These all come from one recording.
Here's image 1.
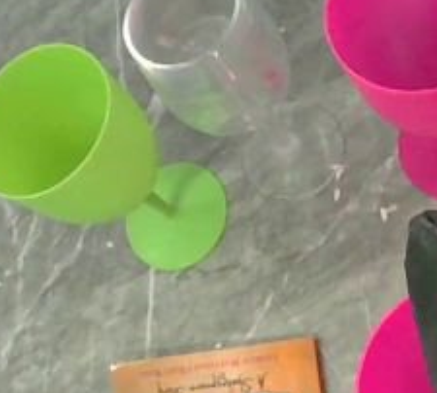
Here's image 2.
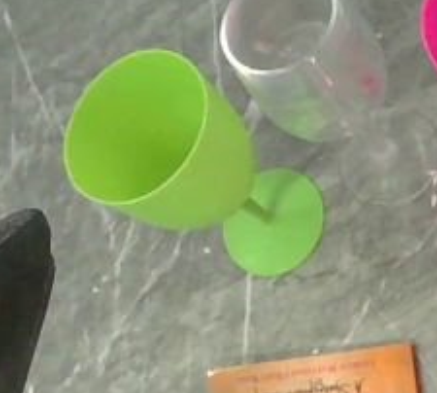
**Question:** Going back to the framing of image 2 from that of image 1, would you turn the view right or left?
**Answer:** left

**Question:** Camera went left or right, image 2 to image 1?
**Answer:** right

